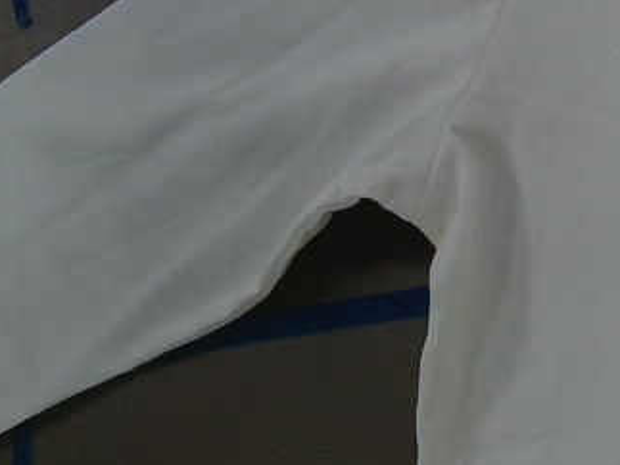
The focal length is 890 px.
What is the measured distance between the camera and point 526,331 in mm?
278

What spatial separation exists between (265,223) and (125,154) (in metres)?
0.07

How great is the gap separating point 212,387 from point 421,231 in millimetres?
94

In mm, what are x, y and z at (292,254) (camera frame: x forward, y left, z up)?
(320, 6, -8)

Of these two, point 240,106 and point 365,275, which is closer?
point 365,275

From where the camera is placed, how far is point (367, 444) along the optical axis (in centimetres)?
29.5

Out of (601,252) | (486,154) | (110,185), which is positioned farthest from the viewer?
(110,185)

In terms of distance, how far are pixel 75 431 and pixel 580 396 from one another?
0.19 m

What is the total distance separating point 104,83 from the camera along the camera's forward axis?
0.37 m

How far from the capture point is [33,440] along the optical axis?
0.35 m

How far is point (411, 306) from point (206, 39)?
0.450 ft

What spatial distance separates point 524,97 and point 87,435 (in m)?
0.20

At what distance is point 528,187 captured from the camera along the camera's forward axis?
0.28 metres

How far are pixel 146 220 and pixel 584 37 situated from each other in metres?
0.18

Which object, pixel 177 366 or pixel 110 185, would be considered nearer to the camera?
pixel 177 366

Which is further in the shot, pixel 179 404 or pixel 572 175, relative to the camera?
pixel 179 404

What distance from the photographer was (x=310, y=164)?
0.32 meters

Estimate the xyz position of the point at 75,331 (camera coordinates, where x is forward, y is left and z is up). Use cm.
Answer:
(35.3, 8.8, -3.7)

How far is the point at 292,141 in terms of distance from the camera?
329 mm

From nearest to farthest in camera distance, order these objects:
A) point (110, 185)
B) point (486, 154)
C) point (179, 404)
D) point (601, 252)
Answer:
point (601, 252)
point (486, 154)
point (179, 404)
point (110, 185)

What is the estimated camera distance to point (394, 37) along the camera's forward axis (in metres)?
0.32

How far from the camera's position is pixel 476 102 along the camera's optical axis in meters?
0.30

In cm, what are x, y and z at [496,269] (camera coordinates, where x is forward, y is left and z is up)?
(28.5, -6.1, -1.2)
